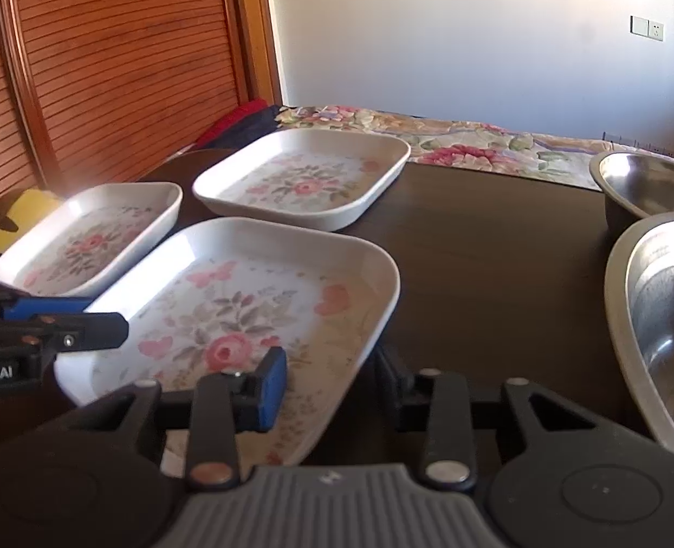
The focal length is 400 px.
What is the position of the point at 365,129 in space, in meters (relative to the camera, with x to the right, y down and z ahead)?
(0.090, -0.453, 1.197)

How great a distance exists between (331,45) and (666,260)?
213.4cm

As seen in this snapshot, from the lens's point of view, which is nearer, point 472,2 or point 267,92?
point 472,2

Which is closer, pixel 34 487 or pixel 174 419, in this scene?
pixel 34 487

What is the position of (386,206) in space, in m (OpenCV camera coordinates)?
(0.034, -0.047, 0.275)

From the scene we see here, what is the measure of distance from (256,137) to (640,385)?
1.161 meters

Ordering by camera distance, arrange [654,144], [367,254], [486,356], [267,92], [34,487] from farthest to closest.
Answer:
[267,92]
[654,144]
[367,254]
[486,356]
[34,487]

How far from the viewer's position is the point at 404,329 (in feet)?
0.607

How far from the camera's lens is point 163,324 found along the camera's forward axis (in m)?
0.198

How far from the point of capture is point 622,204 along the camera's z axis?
0.172 m

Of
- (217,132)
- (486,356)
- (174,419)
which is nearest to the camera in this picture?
(174,419)

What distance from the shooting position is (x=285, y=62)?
2.051m

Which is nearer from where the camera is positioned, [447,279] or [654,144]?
[447,279]

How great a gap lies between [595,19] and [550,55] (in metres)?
0.303

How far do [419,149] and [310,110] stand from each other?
0.462 m

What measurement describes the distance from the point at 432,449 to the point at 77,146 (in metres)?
0.930

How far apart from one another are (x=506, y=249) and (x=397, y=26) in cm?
189.6

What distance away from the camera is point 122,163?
84.4cm

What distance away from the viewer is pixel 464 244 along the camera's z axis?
0.231 m

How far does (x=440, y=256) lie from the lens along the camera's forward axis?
8.85 inches

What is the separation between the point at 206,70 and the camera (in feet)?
3.298

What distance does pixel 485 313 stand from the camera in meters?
0.186

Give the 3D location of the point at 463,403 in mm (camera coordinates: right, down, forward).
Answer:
(27, 28, 79)
